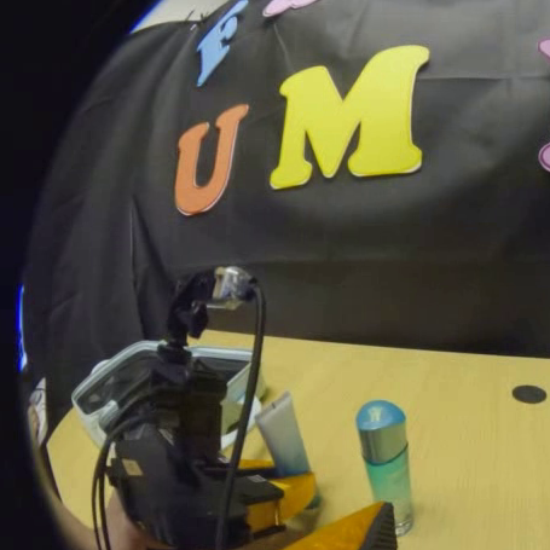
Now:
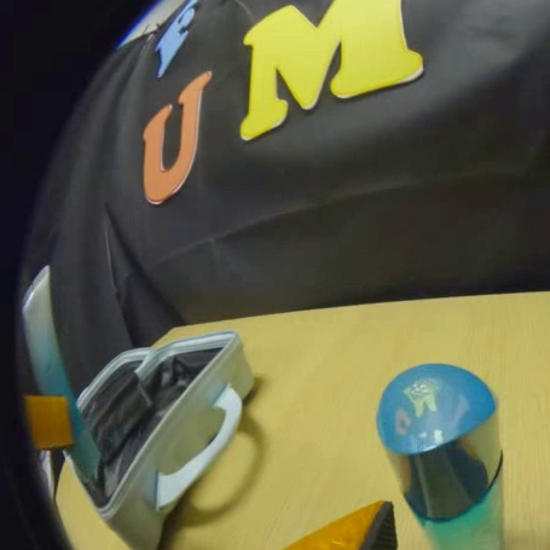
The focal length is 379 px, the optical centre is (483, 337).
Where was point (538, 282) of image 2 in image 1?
[490, 346]
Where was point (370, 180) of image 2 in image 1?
[370, 249]
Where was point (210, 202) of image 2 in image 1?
[236, 231]
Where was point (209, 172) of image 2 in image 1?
[238, 204]
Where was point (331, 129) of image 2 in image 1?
[344, 199]
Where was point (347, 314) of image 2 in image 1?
[336, 352]
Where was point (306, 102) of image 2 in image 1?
[327, 171]
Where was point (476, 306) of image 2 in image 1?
[437, 360]
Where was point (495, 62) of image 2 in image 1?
[481, 163]
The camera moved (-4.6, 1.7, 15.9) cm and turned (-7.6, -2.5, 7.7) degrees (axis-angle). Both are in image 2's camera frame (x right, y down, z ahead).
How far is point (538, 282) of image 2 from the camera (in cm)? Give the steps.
Same point in image 1: (490, 346)
Lens distortion: too large to triangulate
Depth by eye ≈ 62.5 cm
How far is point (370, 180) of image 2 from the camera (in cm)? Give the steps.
Same point in image 1: (370, 249)
Lens distortion: too large to triangulate
Depth by eye ≈ 53.1 cm
